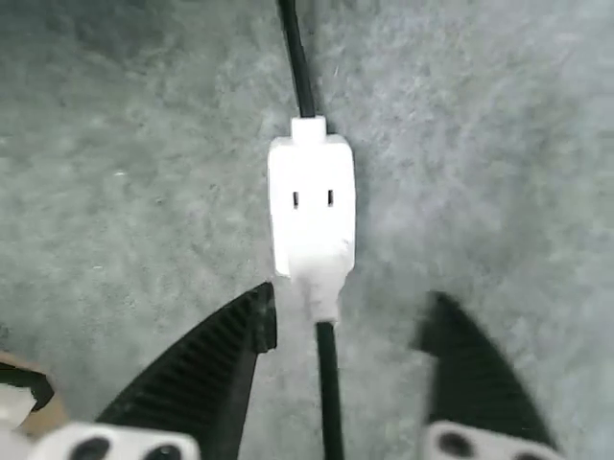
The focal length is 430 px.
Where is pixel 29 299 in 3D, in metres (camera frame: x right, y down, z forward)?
(-0.124, 0.034, 0.199)

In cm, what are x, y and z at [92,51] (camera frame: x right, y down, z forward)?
(-7.6, -6.3, 15.8)

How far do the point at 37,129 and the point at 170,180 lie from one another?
0.052 meters

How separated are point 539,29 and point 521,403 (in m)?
0.141

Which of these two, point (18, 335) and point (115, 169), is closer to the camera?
point (115, 169)

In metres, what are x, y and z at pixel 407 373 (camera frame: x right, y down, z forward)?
(0.054, 0.076, 0.225)

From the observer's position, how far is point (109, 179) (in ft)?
0.583

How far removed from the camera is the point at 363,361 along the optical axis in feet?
0.723

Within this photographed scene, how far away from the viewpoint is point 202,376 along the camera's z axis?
9.4 cm

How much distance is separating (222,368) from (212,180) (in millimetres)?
98

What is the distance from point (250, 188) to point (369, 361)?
4.27 inches

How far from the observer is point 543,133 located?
0.585 ft

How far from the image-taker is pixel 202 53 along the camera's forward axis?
0.526ft

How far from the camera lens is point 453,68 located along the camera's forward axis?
0.546 feet

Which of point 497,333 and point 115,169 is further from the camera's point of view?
point 497,333

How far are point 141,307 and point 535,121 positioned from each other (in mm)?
188

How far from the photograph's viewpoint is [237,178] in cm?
18.0

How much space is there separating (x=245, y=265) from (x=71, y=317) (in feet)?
0.281

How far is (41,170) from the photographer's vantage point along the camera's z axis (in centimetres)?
17.5

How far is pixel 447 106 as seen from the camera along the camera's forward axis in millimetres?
172

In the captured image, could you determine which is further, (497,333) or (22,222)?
(497,333)
